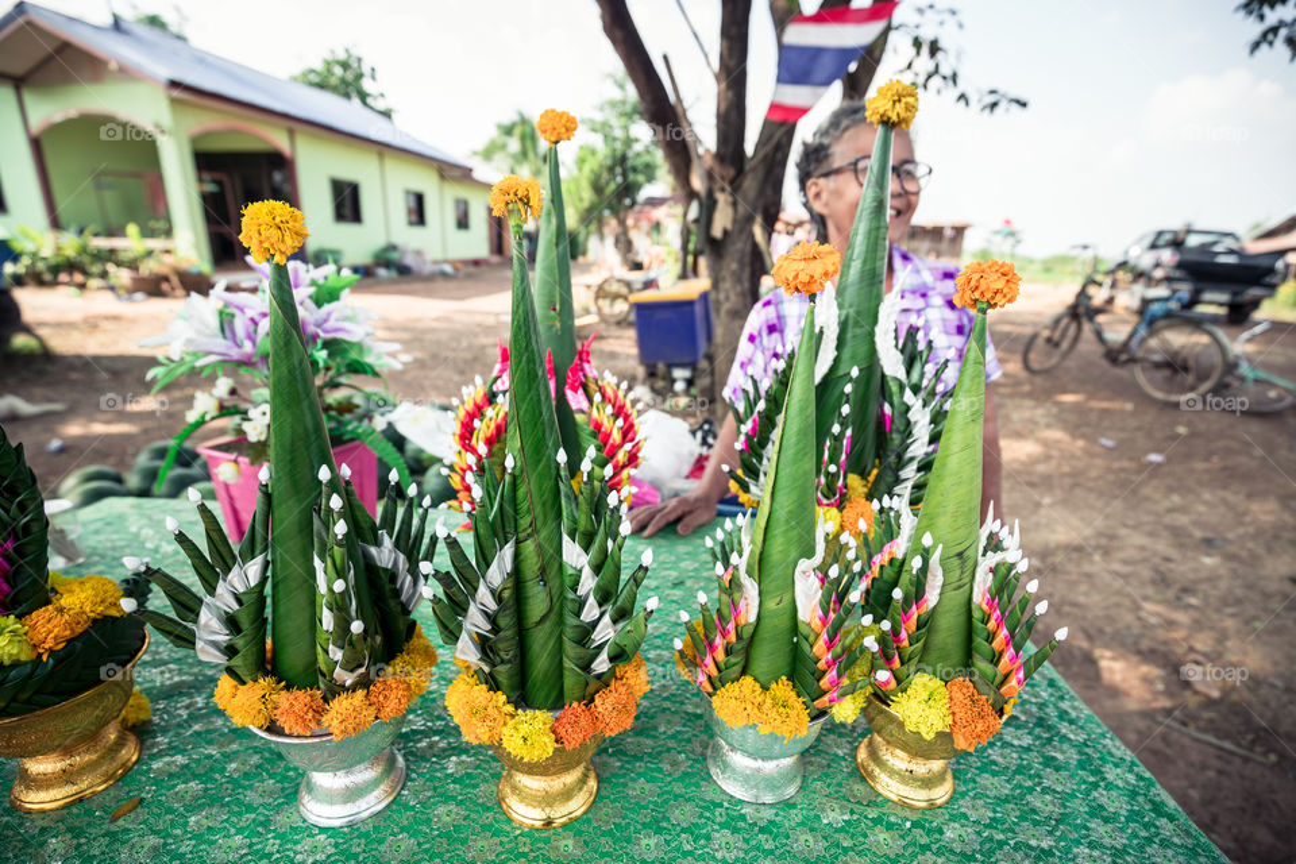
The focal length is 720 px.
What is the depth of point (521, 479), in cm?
62.6
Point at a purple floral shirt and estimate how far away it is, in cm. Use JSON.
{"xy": [914, 311], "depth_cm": 113.0}
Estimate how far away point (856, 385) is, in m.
0.83
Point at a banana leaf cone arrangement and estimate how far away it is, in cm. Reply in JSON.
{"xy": [540, 566], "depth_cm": 63.1}
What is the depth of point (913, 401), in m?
0.83
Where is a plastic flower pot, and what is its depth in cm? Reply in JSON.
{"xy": [246, 479], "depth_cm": 100.3}
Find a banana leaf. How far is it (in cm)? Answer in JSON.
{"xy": [535, 501], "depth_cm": 63.4}
